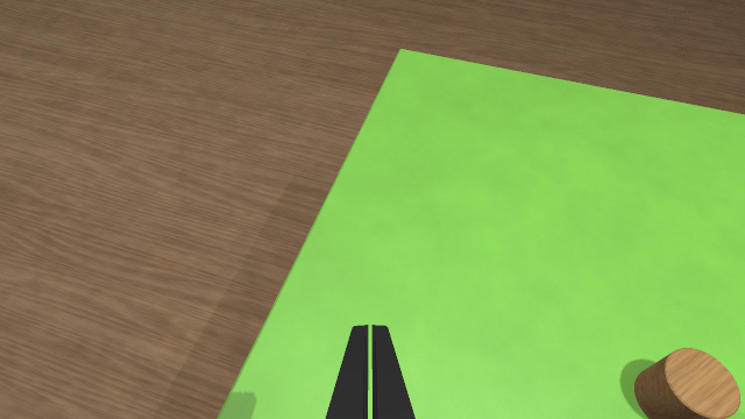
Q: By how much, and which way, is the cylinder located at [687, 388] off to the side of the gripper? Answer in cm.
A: Probably 15.6 cm to the right.
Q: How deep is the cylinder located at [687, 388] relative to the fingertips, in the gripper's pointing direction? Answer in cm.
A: About 6.5 cm, forward only.
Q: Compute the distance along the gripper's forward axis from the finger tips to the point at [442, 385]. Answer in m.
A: It's 0.092 m.
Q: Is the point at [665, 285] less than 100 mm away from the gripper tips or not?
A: no
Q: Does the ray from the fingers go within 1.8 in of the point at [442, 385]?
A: no
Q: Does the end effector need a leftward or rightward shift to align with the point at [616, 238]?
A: My answer: right.
